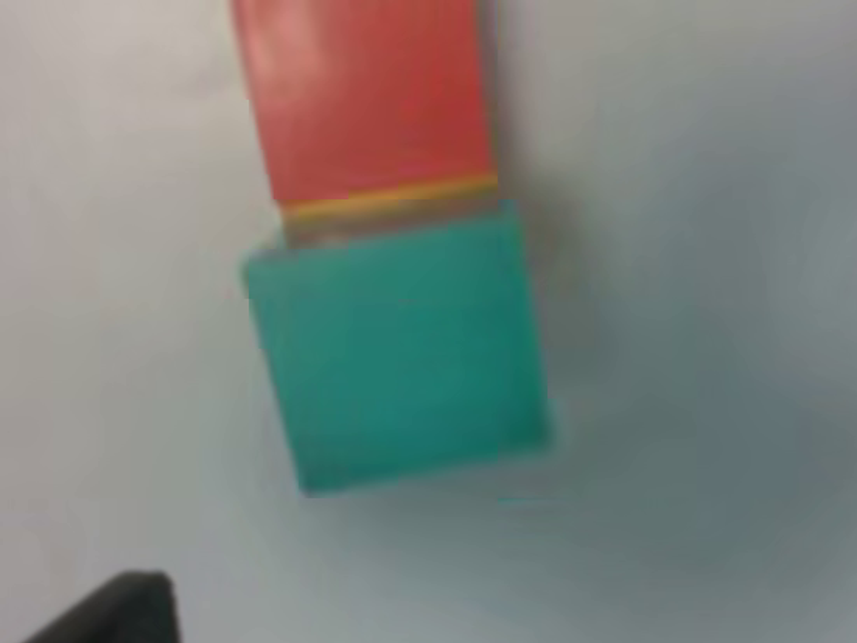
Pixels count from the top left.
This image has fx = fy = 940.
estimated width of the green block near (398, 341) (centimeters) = 4.1
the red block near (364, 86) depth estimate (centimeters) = 16.6
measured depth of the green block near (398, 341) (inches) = 5.7
